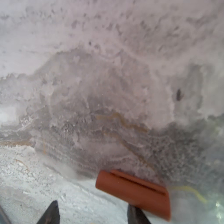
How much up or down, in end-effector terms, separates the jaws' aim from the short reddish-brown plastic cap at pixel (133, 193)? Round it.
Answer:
Just 0.02 m up.
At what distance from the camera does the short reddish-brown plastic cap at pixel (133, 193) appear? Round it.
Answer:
0.08 m.
